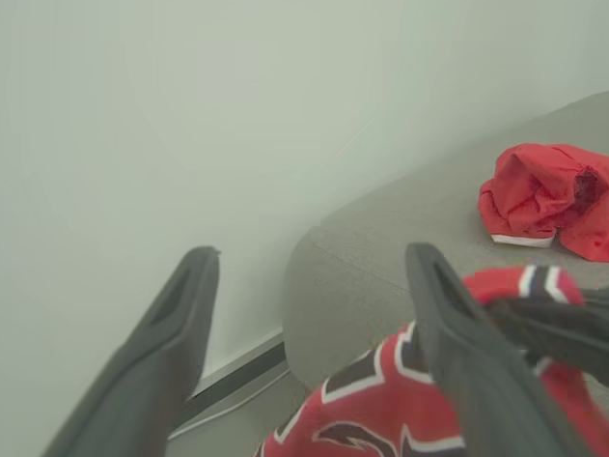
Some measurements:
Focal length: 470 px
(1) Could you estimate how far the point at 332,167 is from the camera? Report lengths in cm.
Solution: ~83.5 cm.
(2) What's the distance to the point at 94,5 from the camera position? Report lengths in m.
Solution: ~0.512 m.
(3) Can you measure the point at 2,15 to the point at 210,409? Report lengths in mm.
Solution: ~640 mm.
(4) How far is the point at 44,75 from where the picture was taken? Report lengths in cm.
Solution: ~50.6 cm.
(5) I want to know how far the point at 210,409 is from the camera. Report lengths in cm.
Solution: ~81.1 cm.
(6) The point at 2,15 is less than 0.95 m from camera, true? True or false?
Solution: True.
